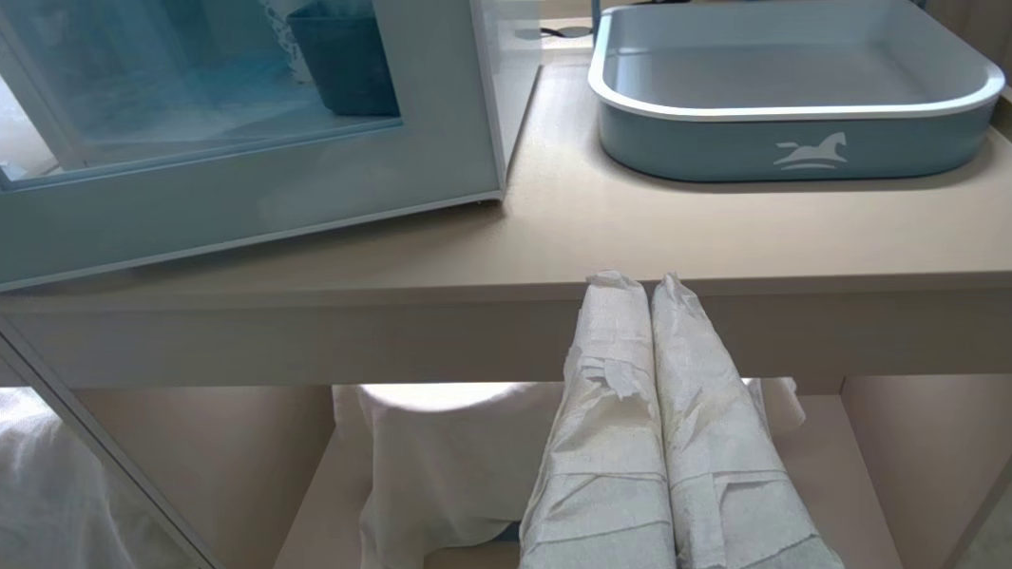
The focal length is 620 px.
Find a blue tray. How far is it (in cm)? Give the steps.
Pixel: (792, 142)
Edge pixels: (595, 95), (1005, 85)
Size in pixels = √((1005 − 595)² + (95 − 85)²) = 410 px
Physical size ≈ 32.6 cm
Depth = focal length × physical size / size in pixels = 620 × 32.6 / 410 = 49.3 cm
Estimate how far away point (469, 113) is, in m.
0.436
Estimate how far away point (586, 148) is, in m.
0.561
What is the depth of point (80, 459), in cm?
73.3
